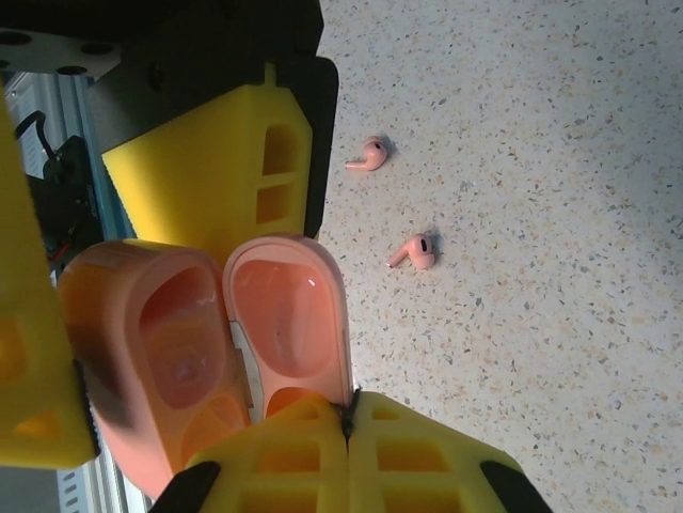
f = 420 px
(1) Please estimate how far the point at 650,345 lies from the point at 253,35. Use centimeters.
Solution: Estimated: 23 centimeters.
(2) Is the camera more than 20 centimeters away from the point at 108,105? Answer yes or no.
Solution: No.
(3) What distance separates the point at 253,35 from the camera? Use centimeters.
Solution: Somewhere near 8 centimeters.
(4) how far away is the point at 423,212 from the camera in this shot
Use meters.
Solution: Looks like 0.27 meters.
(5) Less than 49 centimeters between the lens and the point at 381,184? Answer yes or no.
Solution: Yes.
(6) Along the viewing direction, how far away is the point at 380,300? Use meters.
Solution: It's roughly 0.28 meters from the lens.
